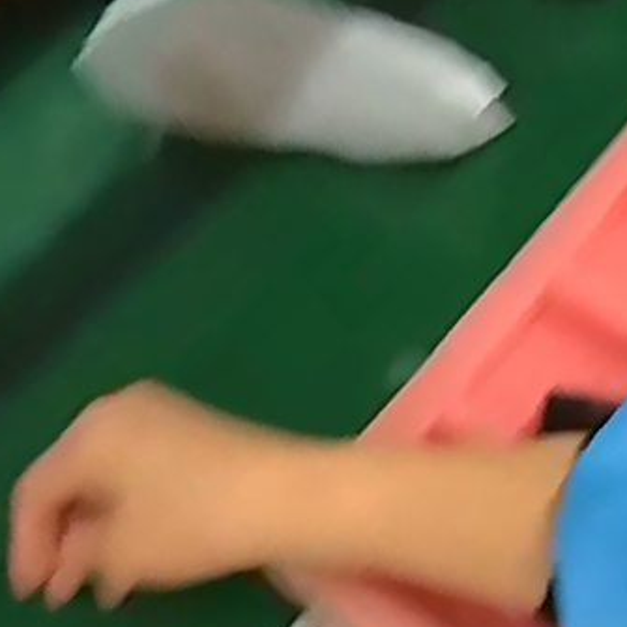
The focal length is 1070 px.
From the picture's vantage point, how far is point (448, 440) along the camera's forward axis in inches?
16.37

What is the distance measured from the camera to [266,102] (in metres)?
0.546

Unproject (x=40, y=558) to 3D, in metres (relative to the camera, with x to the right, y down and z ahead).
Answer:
(-0.104, 0.094, 0.414)

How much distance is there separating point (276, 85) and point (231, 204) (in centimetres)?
8.9

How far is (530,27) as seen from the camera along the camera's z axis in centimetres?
64.5

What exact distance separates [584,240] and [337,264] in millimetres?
155

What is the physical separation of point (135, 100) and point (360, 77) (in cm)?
11.8

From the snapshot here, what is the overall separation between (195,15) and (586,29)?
0.236m

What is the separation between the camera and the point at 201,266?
0.599 m

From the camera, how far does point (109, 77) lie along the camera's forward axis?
559 mm

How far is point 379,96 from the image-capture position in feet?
1.714

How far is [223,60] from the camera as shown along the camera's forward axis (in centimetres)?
54.3

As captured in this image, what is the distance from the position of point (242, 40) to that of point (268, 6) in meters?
0.021

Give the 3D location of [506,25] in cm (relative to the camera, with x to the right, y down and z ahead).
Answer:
(11.5, -17.0, 65.1)

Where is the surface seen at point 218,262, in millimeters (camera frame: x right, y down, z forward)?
(-50, -26, 593)

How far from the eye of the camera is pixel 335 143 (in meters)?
0.545

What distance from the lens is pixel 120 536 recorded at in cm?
38.1

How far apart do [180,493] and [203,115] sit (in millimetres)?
242
